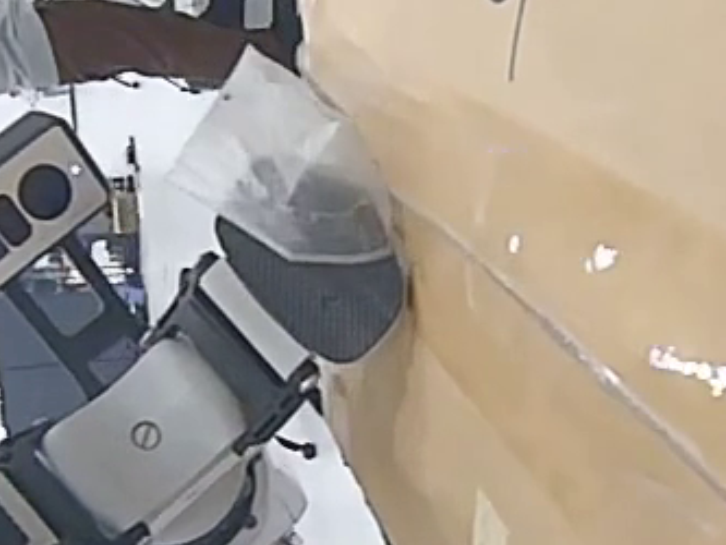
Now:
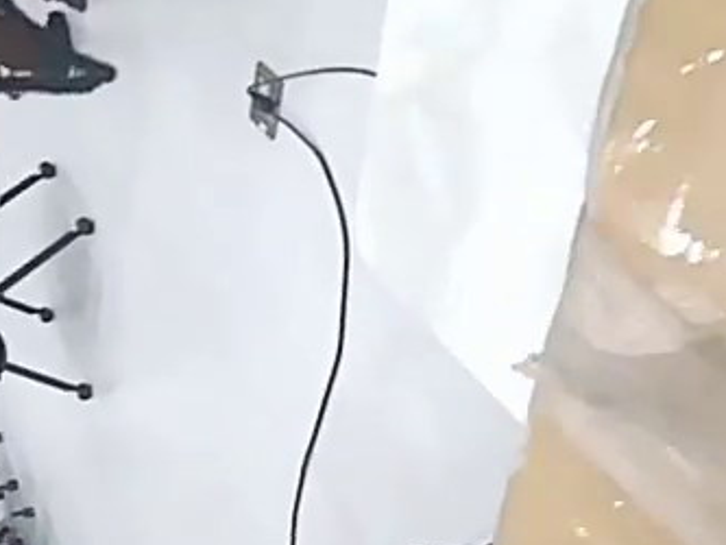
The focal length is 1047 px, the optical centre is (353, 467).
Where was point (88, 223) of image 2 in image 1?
hidden
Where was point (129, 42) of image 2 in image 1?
hidden
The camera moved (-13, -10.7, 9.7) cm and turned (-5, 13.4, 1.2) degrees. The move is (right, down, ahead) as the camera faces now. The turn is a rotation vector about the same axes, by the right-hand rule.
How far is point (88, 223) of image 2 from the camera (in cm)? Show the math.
In image 1: hidden, so can't triangulate
Depth by eye ≈ 302.7 cm
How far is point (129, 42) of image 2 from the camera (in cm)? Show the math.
In image 1: hidden, so can't triangulate
Depth by eye ≈ 257.6 cm
